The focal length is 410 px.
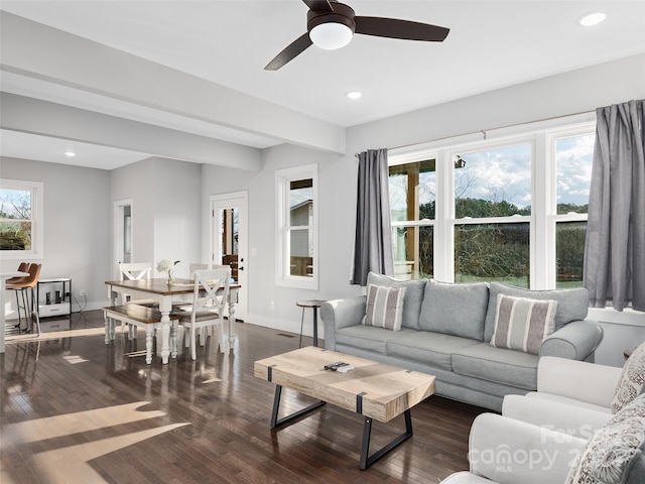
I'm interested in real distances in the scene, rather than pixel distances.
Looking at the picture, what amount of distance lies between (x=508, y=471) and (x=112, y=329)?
5143 millimetres

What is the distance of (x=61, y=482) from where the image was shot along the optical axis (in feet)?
7.27

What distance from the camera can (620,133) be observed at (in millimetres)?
3260

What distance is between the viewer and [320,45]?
2.25 meters

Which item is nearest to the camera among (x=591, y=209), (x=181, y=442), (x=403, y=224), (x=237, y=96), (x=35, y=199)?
(x=181, y=442)

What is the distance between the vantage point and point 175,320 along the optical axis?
466cm

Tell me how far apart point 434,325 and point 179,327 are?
402 centimetres

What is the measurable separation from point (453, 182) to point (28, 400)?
4461 millimetres

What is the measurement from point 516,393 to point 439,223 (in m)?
2.08

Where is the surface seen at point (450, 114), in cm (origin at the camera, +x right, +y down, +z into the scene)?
(138, -137, 438)

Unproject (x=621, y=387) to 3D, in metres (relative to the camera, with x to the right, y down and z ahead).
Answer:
(1.28, 0.63, 1.75)

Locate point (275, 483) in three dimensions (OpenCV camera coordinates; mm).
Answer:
(-254, 1306, 2205)

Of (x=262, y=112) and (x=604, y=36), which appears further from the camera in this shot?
(x=262, y=112)

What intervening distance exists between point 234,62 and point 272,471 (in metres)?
3.08

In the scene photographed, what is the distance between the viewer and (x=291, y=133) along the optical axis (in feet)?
15.3

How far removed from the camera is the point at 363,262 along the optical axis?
4.89m

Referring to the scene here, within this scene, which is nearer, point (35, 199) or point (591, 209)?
point (591, 209)

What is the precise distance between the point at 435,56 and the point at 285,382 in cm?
282

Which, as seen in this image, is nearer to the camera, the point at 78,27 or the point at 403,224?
the point at 78,27

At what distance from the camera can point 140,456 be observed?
2486mm

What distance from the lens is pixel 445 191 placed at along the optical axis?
4.48 metres

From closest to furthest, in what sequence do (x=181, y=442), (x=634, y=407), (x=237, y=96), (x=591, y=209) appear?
(x=634, y=407)
(x=181, y=442)
(x=591, y=209)
(x=237, y=96)

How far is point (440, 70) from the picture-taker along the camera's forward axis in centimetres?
363
